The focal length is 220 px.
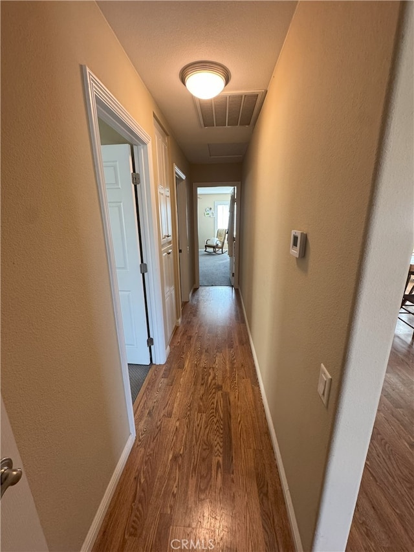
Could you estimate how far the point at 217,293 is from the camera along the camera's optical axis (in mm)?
4410

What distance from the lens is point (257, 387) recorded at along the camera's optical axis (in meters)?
2.00

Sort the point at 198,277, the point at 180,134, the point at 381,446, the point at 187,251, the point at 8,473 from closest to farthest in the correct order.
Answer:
the point at 8,473
the point at 381,446
the point at 180,134
the point at 187,251
the point at 198,277

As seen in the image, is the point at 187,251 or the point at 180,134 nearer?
the point at 180,134

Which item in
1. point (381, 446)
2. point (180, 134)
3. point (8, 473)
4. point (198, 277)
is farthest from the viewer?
point (198, 277)

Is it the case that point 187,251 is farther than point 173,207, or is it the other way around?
point 187,251

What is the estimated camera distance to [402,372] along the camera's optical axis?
2.13 meters

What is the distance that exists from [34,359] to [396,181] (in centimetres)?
114

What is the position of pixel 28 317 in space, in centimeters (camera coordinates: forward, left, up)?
(71, 57, -13)

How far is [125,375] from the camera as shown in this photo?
4.62 feet

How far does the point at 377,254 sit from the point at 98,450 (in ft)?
4.76

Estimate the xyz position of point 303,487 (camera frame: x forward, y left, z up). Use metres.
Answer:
(0.96, -0.42, -0.92)

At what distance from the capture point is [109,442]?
1.22 metres

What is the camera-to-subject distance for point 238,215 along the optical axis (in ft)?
13.5

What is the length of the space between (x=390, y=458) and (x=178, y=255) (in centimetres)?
288

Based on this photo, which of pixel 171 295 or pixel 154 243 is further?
pixel 171 295

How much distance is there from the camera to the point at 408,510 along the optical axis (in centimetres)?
116

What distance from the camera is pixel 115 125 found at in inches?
54.2

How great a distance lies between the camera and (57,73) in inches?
32.3

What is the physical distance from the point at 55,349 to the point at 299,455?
116cm

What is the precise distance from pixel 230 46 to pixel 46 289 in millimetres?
1641

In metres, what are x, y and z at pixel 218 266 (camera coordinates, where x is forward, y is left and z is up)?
(6.50, -0.33, 0.27)

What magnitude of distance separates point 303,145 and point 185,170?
2.99 metres
